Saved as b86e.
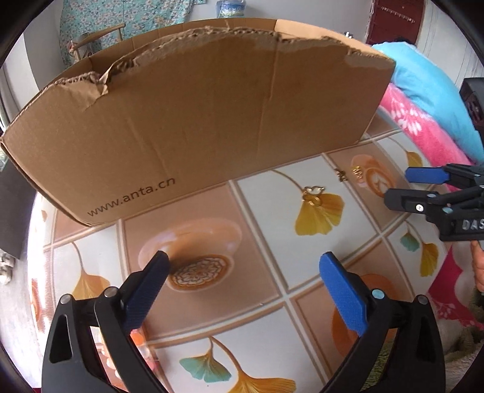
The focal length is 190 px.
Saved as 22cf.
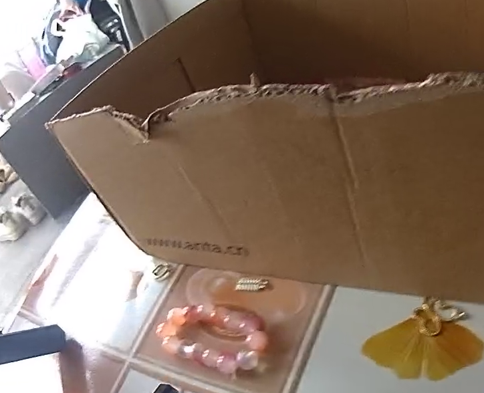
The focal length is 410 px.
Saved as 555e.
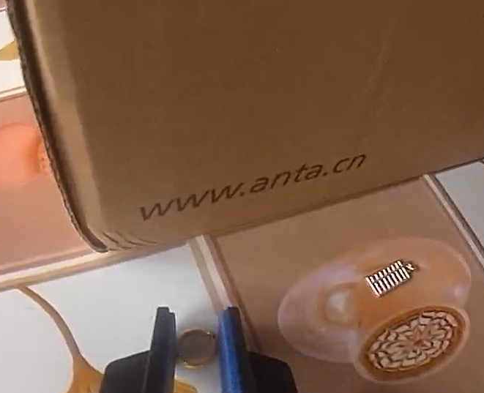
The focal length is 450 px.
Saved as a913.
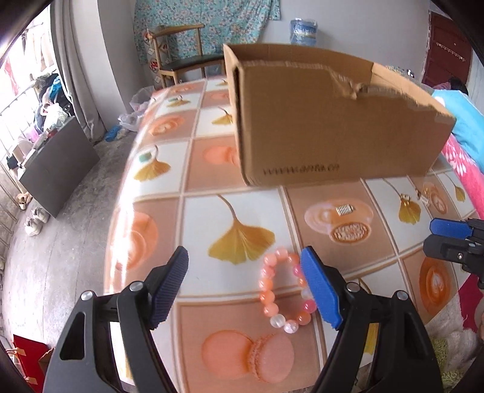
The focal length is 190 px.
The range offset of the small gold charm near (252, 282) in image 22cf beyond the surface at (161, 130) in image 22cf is 5 centimetres.
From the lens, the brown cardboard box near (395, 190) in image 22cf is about 13 centimetres away.
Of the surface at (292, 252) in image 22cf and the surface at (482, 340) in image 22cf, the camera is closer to the surface at (482, 340) in image 22cf.
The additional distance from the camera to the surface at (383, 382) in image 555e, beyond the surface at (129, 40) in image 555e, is 4 centimetres.
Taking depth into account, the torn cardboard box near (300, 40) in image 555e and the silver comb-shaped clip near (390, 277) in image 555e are 9 centimetres apart.
